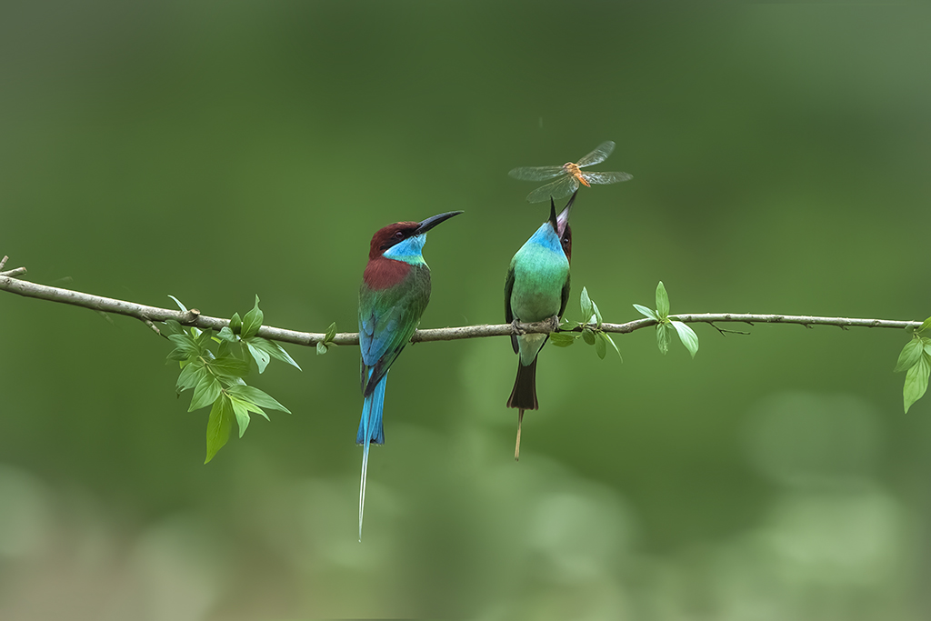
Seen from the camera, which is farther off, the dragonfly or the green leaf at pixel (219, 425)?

the dragonfly

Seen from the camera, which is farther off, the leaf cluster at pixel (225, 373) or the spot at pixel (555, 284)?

the spot at pixel (555, 284)

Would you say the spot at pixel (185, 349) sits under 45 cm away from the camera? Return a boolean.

false

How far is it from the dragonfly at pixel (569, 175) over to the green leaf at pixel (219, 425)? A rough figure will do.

36 cm

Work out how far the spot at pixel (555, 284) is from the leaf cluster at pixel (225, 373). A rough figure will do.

30 cm

